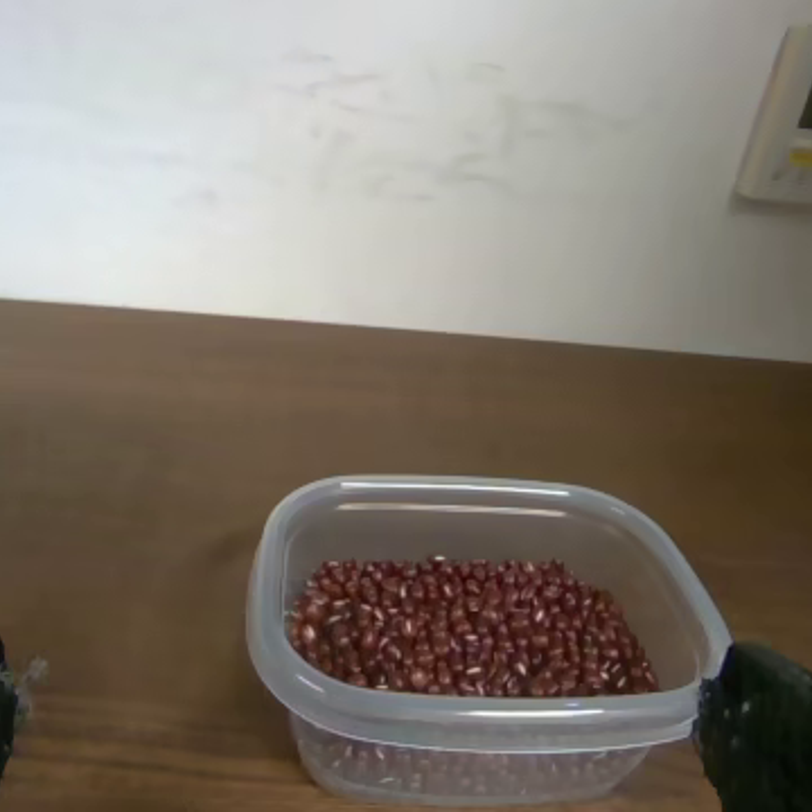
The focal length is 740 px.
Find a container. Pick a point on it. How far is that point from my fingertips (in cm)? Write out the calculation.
Where the fingertips would meet: pixel (366, 674), depth ≈ 9.5 cm
Container: pixel (398, 747), depth ≈ 23.1 cm
Ahead = object depth - fingertip depth = 23.1 - 9.5 = 13.6 cm
Right of the fingertips ≈ 1.0 cm
Down from the fingertips ≈ 7.4 cm
Distance = sqrt(ahead^2 + right^2 + down^2) = sqrt(13.6^2 + 1.0^2 + 7.4^2) = 15.5 cm
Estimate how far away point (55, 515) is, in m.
0.374
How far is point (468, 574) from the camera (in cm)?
29.6
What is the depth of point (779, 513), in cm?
44.6
